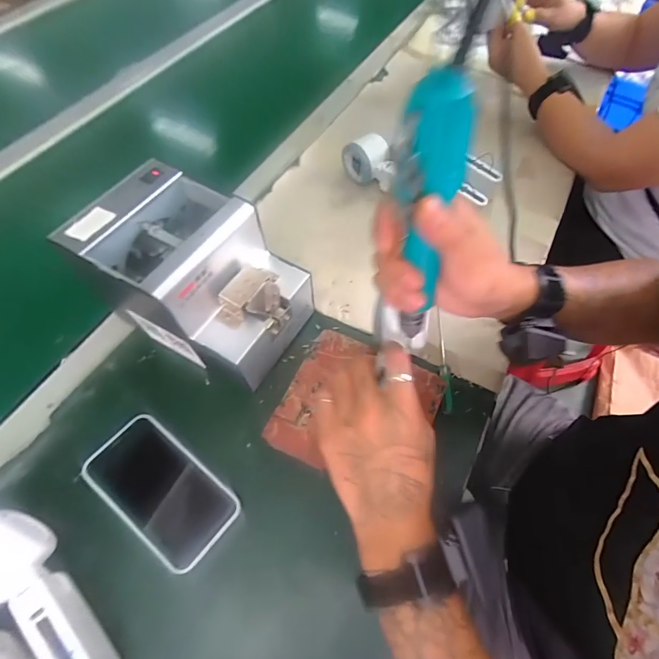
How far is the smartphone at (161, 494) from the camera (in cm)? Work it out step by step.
Edges: (108, 440), (213, 545)
True size parallel to the image plane ≈ 14.1 cm
Size in pixels = √((213 − 108)² + (545 − 440)²) = 148 px
Focal length ≈ 390 px
Depth = focal length × true size / size in pixels = 390 × 14.1 / 148 = 37.2 cm
